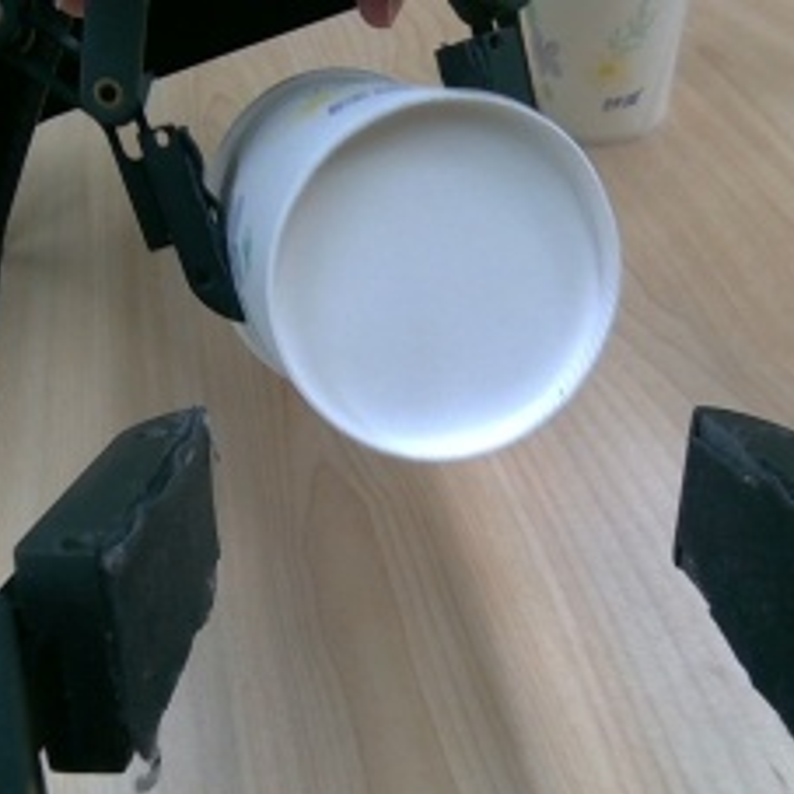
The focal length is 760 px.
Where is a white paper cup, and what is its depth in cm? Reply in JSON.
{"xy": [428, 236], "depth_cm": 11.5}
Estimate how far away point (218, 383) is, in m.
0.28
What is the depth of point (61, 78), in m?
0.14
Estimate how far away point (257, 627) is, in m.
0.22
